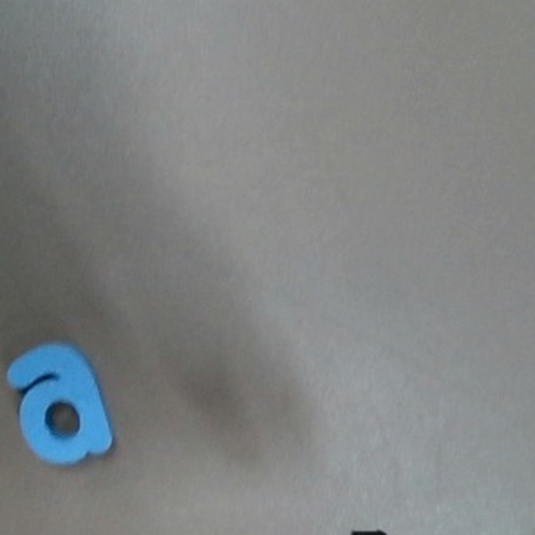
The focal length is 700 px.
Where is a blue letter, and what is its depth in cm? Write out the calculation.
Position in the image: (53, 375)
Edges: (39, 346), (78, 461)
Size in pixels = √((78 − 39)² + (461 − 346)²) = 121 px
True size ≈ 3.4 cm
Depth = focal length × true size ÷ size in pixels = 700 × 3.4 ÷ 121 = 19.7 cm
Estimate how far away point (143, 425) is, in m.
0.203
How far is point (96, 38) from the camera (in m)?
0.202
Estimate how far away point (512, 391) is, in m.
0.206
